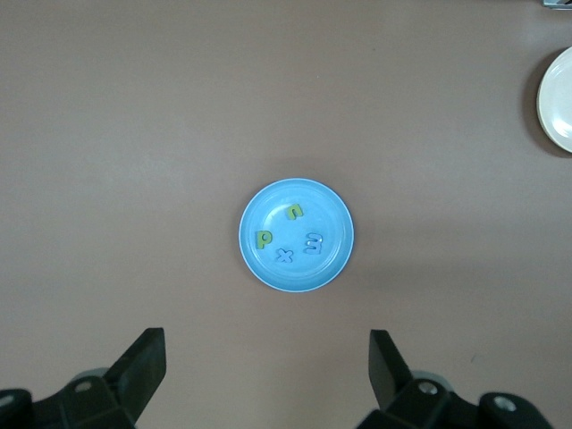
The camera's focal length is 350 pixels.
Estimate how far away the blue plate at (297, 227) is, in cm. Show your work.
Real size ≈ 19.9 cm
Edge pixels: (239, 235), (353, 235)
Apparent size = 353 - 239 = 114 px
Depth = focal length × real size / apparent size = 350 × 19.9 / 114 = 61.1 cm
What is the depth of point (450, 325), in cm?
65.1
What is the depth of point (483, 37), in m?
0.61
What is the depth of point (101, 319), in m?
0.63
